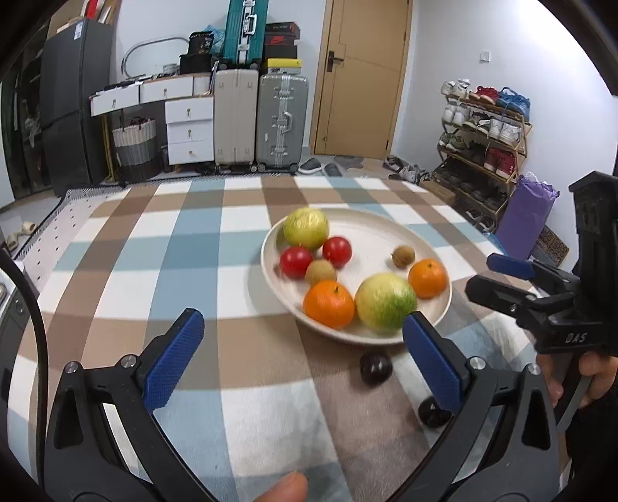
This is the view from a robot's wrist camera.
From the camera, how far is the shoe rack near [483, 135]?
117.1 centimeters
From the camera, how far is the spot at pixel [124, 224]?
30.3 centimeters
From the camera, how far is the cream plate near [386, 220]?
31.6 centimeters
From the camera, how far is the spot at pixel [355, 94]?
205.8 centimeters
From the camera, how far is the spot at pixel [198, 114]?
147.2 centimeters
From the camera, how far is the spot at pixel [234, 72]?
133.5 centimeters
